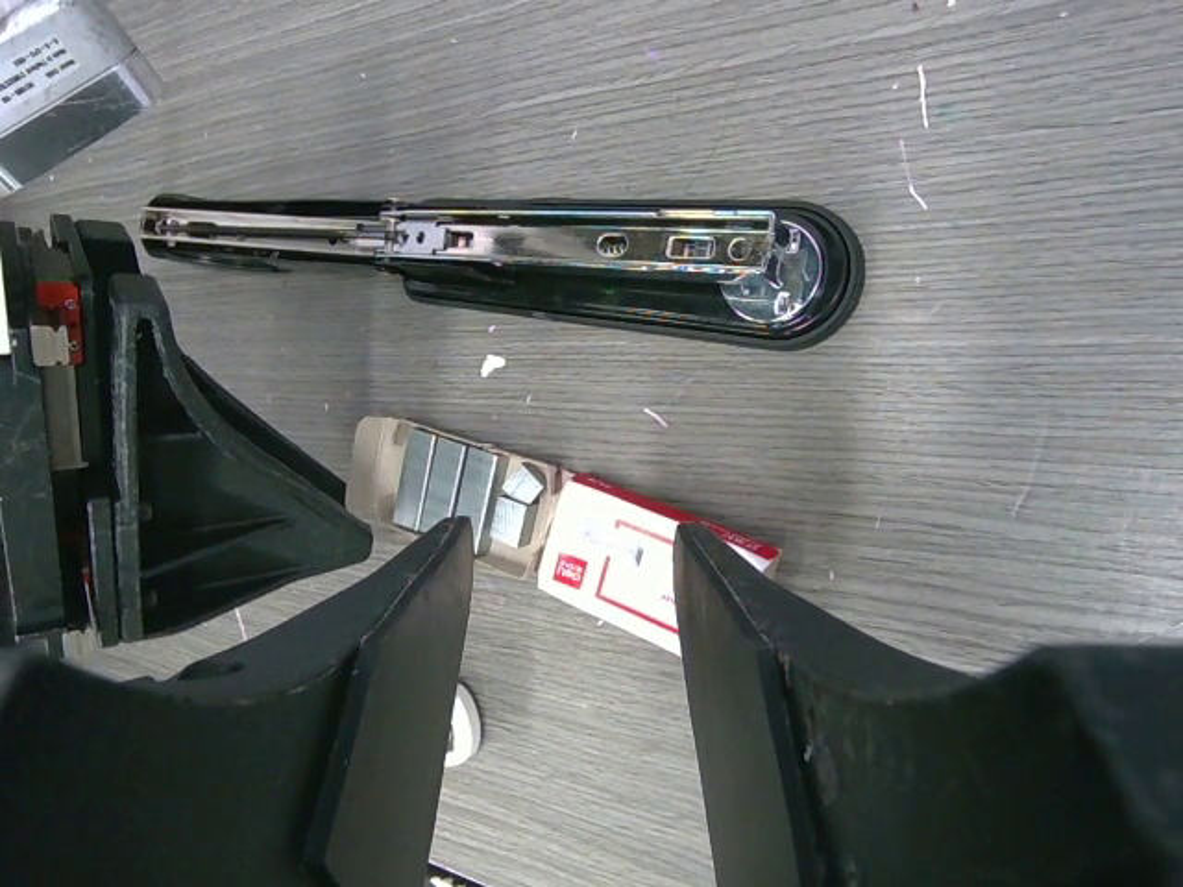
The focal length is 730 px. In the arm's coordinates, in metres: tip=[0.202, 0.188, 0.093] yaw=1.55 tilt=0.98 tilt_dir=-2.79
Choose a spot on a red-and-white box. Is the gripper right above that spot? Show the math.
Red-and-white box: at (605, 564)
Spot straight below the gripper: (705, 513)
Offset right in the picture ≈ -0.028 m
Offset up in the picture ≈ -0.016 m
Picture right, in the arm's axes = (cos(yaw), sin(yaw)) = (cos(1.55), sin(1.55)) = (0.021, 1.000)
Picture up, in the arm's axes = (-sin(yaw), cos(yaw)) = (-1.000, 0.021)
Move = offset right × picture right + offset up × picture up = -0.028 × (0.021, 1.000) + (-0.016) × (-1.000, 0.021) = (0.015, -0.028) m
New position = tip + move = (0.202, 0.188) + (0.015, -0.028) = (0.217, 0.160) m
Distance to move = √(0.015² + (-0.028)²) = 0.032 m
Lined up (within 0.02 m)? 0.032 ≥ 0.02, so no
